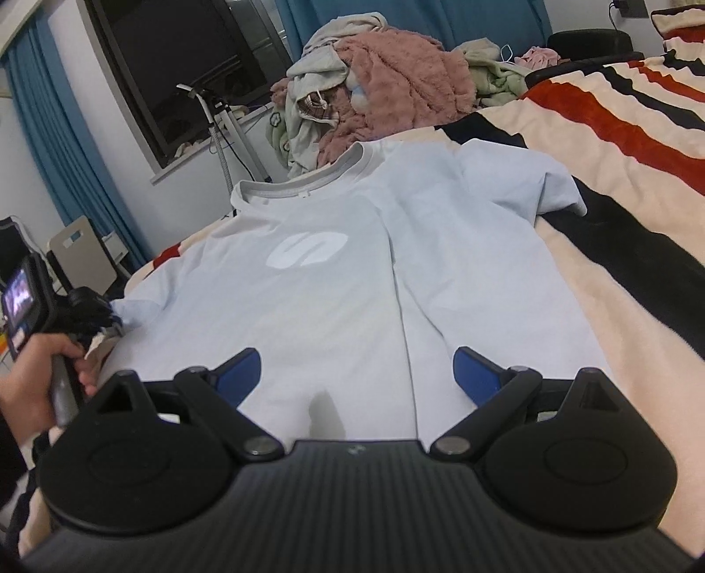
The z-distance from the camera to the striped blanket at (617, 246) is 8.6 in.
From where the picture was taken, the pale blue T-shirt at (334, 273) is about 12.2 in away.
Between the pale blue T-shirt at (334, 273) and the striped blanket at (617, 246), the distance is 10.5 in.
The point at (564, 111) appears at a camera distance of 16.4 in.
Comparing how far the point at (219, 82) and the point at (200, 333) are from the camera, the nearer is the point at (200, 333).
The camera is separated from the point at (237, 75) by 58.7 in.
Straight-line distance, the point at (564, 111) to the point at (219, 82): 68.8 in.
